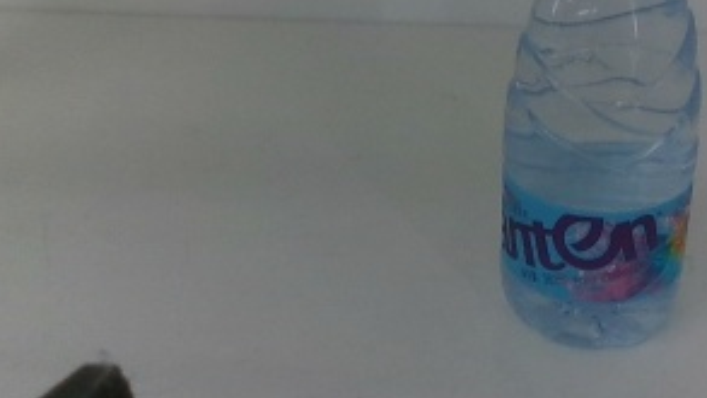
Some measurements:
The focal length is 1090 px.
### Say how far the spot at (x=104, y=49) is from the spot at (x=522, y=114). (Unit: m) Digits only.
0.332

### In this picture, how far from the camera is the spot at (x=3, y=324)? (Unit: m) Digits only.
0.405

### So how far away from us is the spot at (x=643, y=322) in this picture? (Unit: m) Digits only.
0.375

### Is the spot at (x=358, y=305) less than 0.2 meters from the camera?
no

